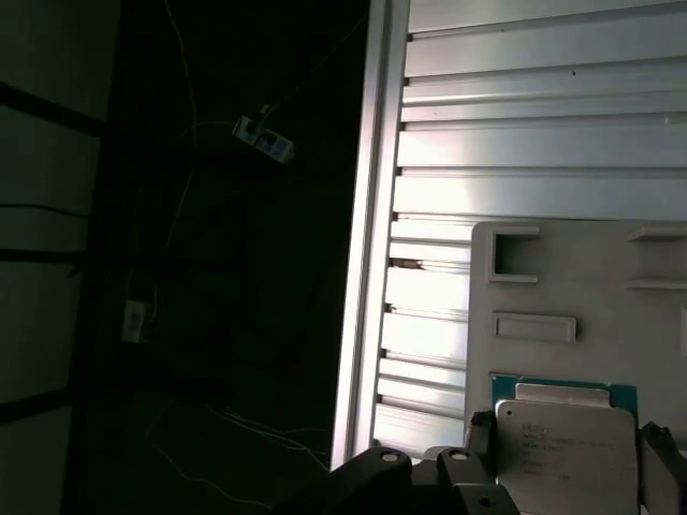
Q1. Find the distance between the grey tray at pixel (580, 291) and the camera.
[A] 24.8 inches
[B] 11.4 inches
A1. B

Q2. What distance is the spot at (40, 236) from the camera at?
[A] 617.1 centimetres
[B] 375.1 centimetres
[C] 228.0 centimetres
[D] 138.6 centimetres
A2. D

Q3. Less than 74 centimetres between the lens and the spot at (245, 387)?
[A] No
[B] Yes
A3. A

